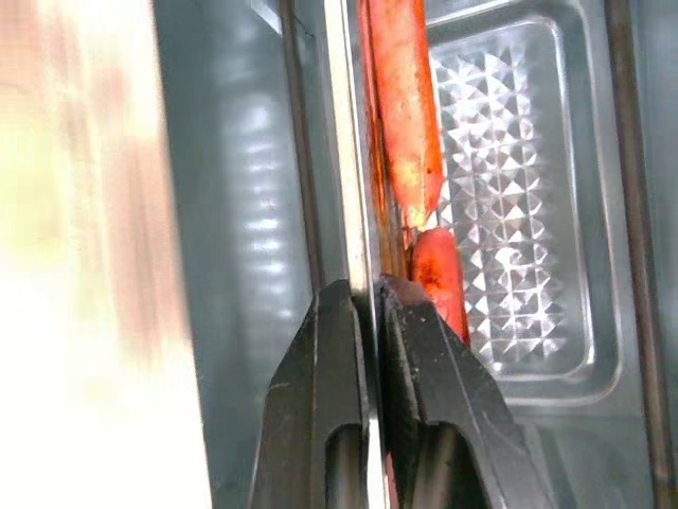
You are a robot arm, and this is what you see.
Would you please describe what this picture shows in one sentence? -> A dark gripper is positioned by a thin, pale upright edge, with reddish-orange sausage-like items beside a shiny silver tray with a raised pyramid pattern, and a bright, blurry surface on the left.
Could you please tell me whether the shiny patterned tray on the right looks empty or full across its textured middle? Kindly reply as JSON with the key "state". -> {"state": "empty"}
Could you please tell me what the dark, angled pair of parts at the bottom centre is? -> Gripper fingers
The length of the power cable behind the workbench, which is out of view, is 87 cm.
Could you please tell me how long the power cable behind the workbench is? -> 87 cm
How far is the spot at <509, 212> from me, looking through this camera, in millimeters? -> 326 millimetres
